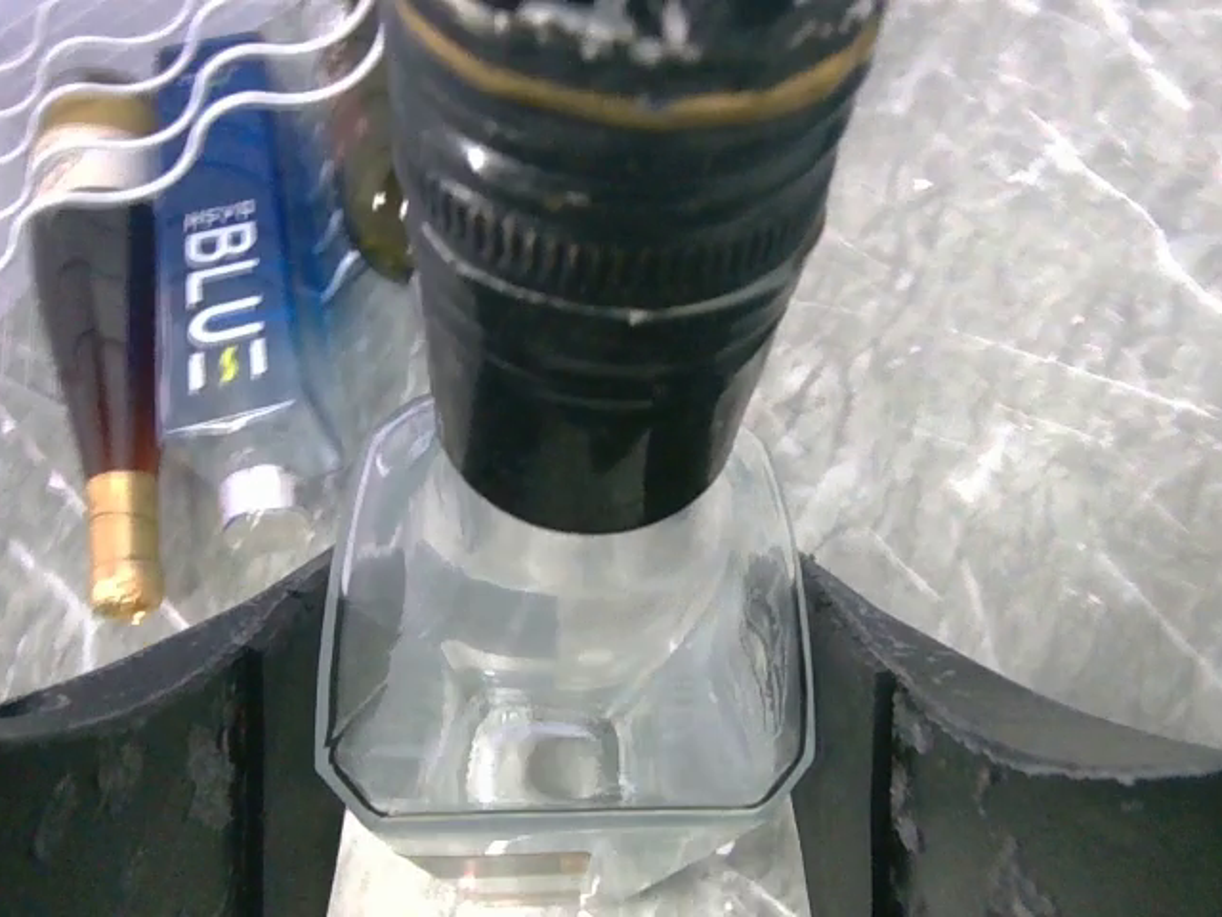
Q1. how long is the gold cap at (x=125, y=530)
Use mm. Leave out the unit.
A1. 66

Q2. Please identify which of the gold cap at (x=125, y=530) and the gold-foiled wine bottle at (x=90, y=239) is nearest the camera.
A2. gold cap

